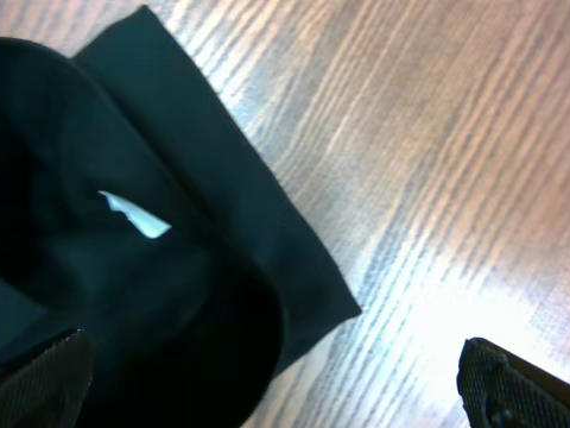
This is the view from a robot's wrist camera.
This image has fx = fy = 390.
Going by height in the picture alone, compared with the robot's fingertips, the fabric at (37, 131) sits higher.
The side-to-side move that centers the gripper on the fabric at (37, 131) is 11.2 cm left.
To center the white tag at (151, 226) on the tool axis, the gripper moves 6.8 cm left and 2.6 cm down.
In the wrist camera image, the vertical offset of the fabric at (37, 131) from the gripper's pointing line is 2.9 cm up.
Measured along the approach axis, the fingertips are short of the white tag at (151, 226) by 11.4 cm.
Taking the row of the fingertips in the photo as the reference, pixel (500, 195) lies above it.
